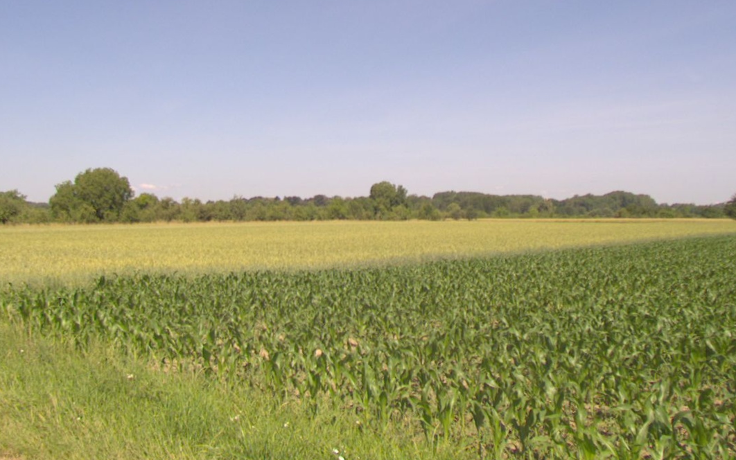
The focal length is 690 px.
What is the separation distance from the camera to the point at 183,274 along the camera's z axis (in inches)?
791

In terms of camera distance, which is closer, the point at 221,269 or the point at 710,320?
the point at 710,320

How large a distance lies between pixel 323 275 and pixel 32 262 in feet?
27.4

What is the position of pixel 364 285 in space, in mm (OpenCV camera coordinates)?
(-97, 1394, 18329)

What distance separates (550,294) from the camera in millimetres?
16227

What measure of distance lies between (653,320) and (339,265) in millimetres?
15272

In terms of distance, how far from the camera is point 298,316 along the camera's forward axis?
13.7m

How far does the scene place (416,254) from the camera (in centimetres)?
3091

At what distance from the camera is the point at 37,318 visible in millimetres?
10656

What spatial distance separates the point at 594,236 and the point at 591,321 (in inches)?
1848

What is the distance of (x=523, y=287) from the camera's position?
1855 cm

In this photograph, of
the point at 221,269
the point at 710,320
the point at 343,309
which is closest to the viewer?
the point at 710,320

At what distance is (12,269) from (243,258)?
843cm

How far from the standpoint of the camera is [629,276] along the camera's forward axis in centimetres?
2182

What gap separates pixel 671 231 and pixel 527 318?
68.4 meters

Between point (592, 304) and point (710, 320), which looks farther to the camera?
point (592, 304)

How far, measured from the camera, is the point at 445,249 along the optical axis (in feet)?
116

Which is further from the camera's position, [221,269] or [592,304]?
[221,269]

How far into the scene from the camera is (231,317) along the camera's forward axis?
14.3 metres

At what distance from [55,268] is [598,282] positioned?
48.2ft

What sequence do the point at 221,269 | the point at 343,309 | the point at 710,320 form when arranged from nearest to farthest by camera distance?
1. the point at 710,320
2. the point at 343,309
3. the point at 221,269

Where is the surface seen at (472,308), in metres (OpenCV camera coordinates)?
(1.91, 1.41, 13.11)

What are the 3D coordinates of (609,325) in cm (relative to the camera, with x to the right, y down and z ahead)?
(345, 132, 1039)
